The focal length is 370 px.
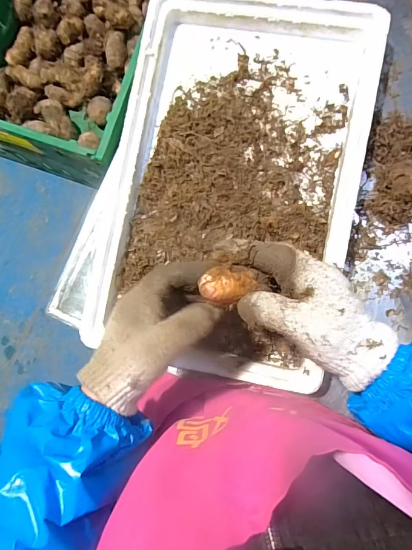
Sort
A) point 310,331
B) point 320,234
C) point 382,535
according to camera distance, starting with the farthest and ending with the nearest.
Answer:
point 320,234 → point 310,331 → point 382,535

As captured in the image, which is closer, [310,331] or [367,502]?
[367,502]

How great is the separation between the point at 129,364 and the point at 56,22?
724mm

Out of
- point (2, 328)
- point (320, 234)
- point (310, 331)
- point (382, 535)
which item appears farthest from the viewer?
point (2, 328)

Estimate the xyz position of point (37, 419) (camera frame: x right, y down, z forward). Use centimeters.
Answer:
(-13.4, 11.5, 29.2)

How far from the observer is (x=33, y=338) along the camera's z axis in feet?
4.249

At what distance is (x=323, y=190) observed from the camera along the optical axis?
469mm

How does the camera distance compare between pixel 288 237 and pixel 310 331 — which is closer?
pixel 310 331

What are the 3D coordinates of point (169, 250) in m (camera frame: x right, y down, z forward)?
(-0.047, -0.031, 0.482)

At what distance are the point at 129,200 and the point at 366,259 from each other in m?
0.311

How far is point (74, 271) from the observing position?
522mm

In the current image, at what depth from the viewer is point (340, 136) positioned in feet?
1.553

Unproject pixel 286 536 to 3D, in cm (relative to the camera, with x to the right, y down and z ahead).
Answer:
(4.1, 13.4, 17.8)

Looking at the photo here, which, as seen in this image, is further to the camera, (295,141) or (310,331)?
(295,141)

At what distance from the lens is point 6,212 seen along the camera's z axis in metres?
1.395

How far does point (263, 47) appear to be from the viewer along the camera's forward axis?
50.0 cm

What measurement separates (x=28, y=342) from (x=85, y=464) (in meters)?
1.178

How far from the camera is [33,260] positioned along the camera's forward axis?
1.334m

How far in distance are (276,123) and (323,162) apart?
7.8cm

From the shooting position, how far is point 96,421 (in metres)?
0.291

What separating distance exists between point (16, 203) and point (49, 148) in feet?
3.133

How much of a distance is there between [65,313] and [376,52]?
50.7 centimetres

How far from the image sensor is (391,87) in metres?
0.491
